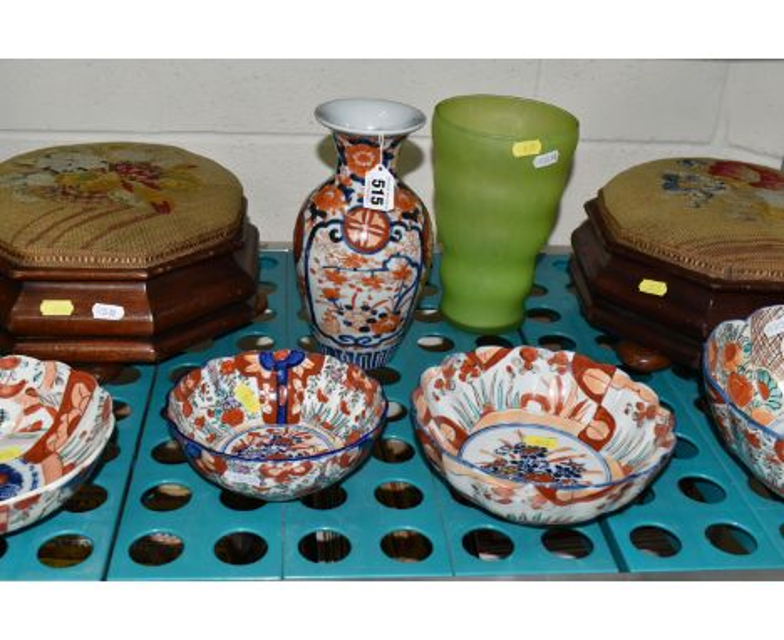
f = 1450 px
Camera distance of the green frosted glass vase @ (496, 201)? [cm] Maybe 138.6 centimeters.
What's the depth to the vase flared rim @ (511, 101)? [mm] Around 1472 millimeters.
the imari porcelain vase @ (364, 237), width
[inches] Roughly 4.8 inches.
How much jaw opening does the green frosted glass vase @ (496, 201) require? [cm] I'd put it at 11.8 centimeters.
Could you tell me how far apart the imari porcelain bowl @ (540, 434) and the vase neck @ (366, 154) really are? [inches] They're about 11.6 inches apart.
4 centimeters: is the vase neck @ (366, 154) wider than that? yes
